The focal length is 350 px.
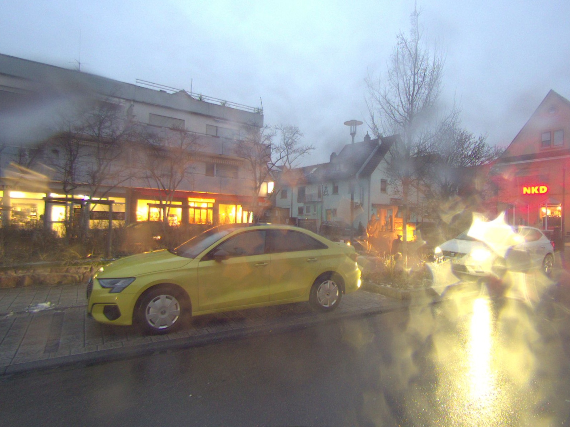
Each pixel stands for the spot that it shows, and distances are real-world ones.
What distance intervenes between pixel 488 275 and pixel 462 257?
76 cm

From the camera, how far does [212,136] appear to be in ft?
84.6

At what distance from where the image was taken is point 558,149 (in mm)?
29791

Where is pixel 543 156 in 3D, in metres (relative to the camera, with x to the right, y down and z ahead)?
(23.21, -4.93, 30.60)

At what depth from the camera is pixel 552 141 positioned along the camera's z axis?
100ft

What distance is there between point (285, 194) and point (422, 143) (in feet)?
138

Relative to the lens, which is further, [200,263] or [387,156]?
[387,156]

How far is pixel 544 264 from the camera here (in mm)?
10193

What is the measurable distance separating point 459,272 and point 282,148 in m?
6.05

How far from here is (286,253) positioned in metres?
5.58

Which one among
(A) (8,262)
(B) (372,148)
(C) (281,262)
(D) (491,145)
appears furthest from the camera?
(D) (491,145)

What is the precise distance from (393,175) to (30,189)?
21720mm

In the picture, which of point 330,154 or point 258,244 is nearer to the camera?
point 258,244

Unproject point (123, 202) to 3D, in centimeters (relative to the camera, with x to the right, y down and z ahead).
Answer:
(-1078, -71, 2397)

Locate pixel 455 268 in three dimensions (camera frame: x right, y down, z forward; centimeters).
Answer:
(453, 140, 914)

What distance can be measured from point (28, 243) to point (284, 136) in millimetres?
6979

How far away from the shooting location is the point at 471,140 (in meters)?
18.8

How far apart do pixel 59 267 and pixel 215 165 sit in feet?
66.9

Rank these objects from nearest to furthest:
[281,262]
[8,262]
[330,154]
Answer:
[281,262]
[8,262]
[330,154]

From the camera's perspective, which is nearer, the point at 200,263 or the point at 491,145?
the point at 200,263

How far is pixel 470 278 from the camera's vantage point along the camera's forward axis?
8.70 metres

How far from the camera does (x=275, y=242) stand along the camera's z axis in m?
5.66

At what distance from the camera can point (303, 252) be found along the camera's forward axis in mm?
5722
